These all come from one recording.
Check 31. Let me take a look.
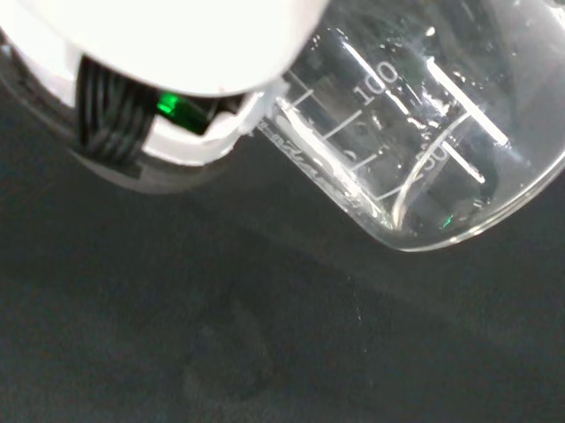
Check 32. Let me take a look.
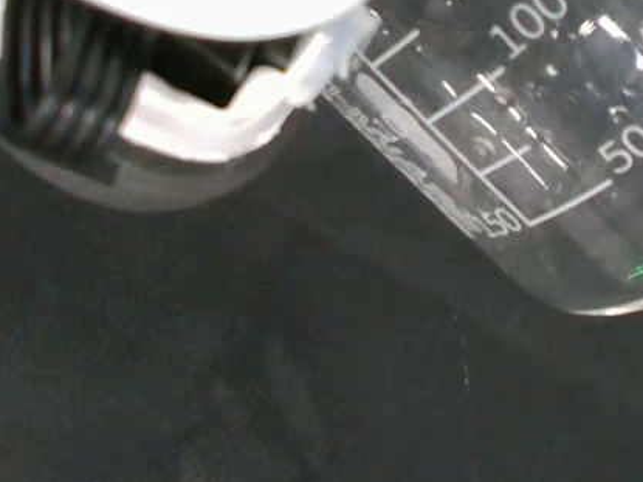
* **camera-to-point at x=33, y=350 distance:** 243 millimeters
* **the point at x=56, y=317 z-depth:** 245 millimeters
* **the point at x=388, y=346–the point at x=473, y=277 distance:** 35 millimeters
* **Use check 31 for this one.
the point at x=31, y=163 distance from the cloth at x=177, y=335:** 99 millimeters
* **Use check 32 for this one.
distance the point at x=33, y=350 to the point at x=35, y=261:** 23 millimeters
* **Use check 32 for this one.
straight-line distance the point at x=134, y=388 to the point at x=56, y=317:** 27 millimeters
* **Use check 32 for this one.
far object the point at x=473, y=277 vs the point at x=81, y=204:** the point at x=473, y=277
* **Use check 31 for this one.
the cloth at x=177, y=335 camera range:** 241 millimeters
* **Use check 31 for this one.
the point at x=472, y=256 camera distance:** 296 millimeters
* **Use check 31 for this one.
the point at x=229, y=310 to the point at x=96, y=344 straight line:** 58 millimeters
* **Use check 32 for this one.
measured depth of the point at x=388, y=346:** 278 millimeters
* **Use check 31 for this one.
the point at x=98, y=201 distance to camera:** 243 millimeters
